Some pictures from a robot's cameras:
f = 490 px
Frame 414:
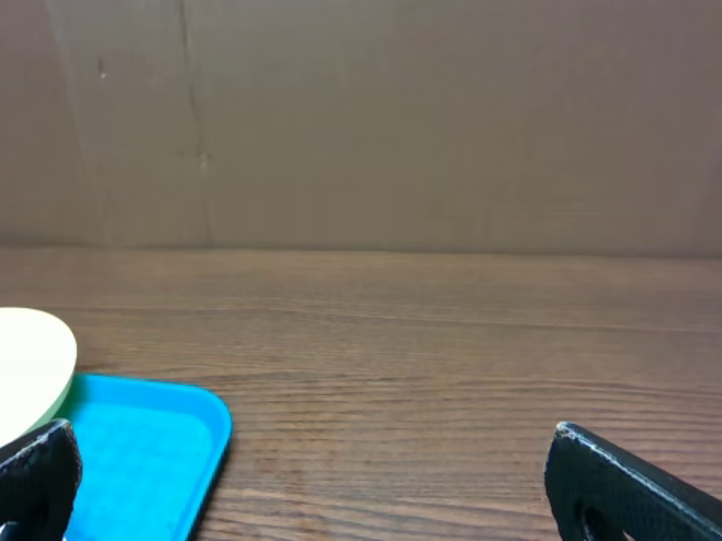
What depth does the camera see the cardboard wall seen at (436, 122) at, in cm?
approximately 54.2 cm
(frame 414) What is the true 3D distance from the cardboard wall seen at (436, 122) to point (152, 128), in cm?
approximately 32.4 cm
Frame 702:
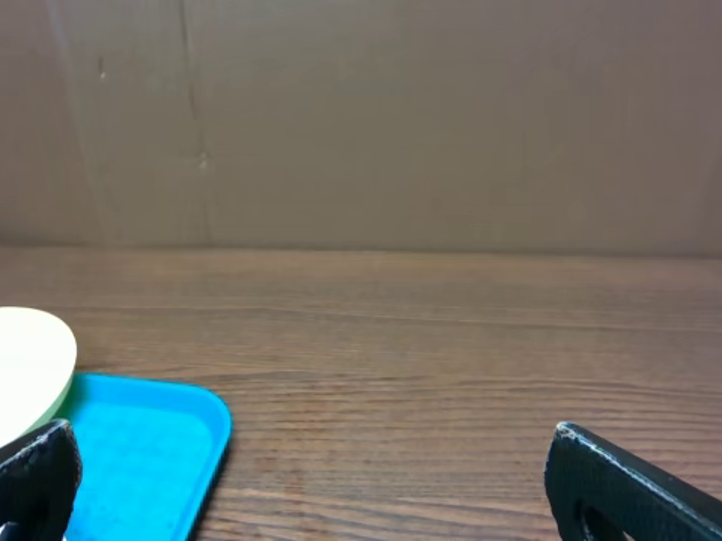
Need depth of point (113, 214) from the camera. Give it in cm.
approximately 59.6 cm
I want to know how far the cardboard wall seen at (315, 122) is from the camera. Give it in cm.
approximately 54.2 cm
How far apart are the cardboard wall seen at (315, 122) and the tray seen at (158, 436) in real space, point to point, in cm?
approximately 36.6 cm
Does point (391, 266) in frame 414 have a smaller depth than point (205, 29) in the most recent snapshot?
nope
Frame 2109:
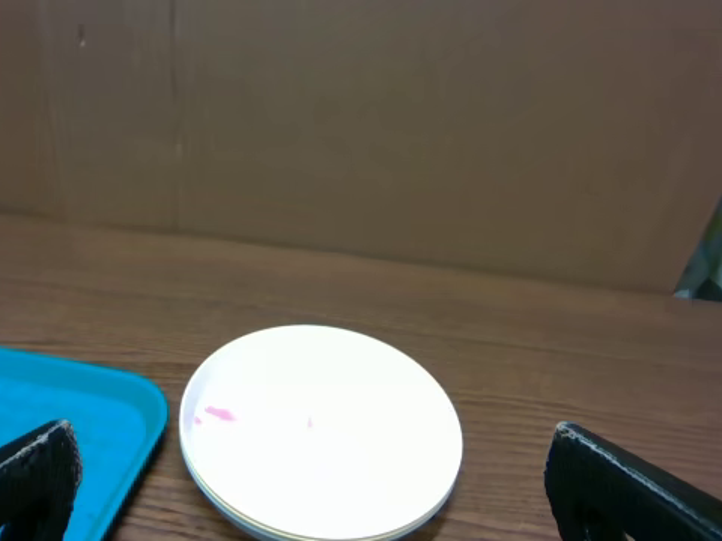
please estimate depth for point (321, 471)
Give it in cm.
approximately 30.0 cm
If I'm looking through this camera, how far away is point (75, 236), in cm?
approximately 56.7 cm
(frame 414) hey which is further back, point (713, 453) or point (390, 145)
point (390, 145)
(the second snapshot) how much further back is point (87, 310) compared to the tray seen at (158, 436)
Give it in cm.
approximately 14.5 cm
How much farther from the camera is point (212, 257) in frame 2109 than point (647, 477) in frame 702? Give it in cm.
50.1 cm
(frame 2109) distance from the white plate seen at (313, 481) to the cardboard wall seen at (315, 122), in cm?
approximately 39.7 cm
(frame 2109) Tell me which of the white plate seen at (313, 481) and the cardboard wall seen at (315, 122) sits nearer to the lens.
the white plate
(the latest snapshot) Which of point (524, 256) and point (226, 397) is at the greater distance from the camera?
point (524, 256)
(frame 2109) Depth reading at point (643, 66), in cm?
approximately 53.1 cm
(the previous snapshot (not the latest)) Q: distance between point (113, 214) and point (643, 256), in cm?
approximately 65.6 cm
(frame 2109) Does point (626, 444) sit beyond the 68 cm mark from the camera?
nope
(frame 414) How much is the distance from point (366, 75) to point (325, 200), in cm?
approximately 14.8 cm
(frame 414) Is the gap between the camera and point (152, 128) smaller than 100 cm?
yep
